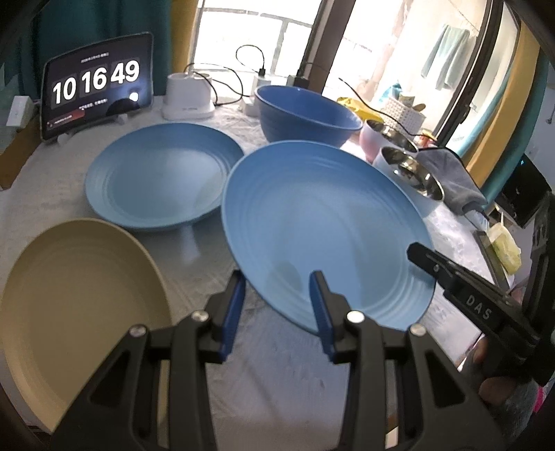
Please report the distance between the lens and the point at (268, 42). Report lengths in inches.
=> 53.4 inches.
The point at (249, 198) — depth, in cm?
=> 15.9 centimeters.
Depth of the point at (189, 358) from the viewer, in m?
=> 0.054 meters.
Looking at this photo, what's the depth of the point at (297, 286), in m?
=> 0.139 meters.
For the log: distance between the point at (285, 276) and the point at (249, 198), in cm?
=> 6.3 centimeters.
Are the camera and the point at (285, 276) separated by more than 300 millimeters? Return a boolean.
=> False
